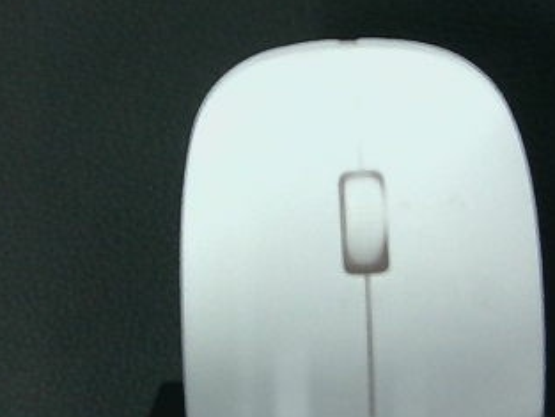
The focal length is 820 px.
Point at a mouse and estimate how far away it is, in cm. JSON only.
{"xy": [362, 265], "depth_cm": 13.4}
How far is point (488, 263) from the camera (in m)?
0.136
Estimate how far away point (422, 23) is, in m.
0.165
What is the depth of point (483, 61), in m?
0.165
